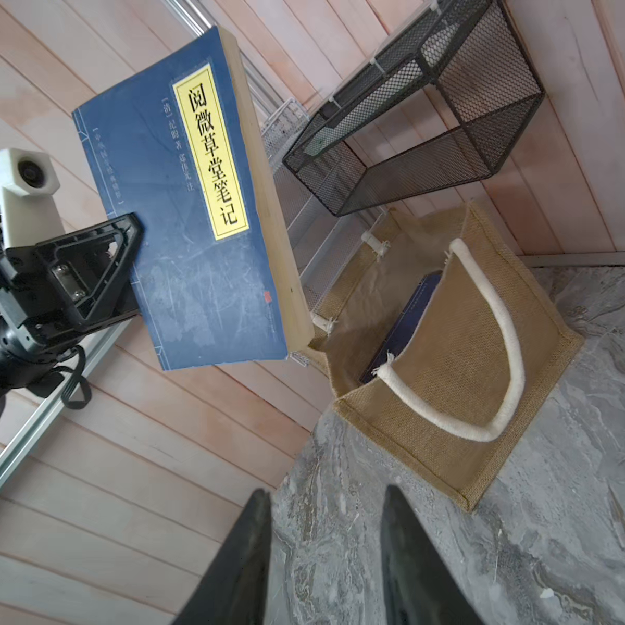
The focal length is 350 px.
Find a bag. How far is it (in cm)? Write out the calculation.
Location: (492, 348)
Edge pixels: (370, 438), (511, 252)
Apparent size = √((511 - 370)² + (438 - 252)²) = 233 px
Physical size ≈ 24.5 cm
Distance from the camera = focal length · physical size / apparent size = 350 · 24.5 / 233 = 36.8 cm
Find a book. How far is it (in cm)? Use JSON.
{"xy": [173, 146], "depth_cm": 21.3}
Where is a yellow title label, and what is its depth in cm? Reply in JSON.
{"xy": [197, 96], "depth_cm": 20.0}
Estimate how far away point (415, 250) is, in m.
0.517
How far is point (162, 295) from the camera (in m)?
0.245
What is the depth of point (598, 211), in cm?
47.2
